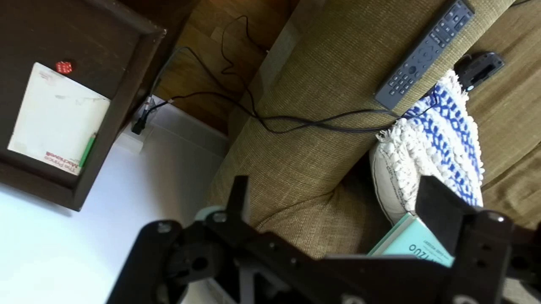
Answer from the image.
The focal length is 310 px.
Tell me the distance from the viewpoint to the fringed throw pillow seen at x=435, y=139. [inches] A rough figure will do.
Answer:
I'd estimate 25 inches.
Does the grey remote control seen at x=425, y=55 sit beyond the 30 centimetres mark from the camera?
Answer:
Yes.
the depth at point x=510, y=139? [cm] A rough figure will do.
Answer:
Approximately 88 centimetres.
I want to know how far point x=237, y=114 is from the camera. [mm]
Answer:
1109 millimetres or so.
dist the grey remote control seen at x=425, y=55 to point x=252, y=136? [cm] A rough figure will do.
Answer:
That's roughly 32 centimetres.
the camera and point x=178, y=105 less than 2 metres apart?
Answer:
Yes.
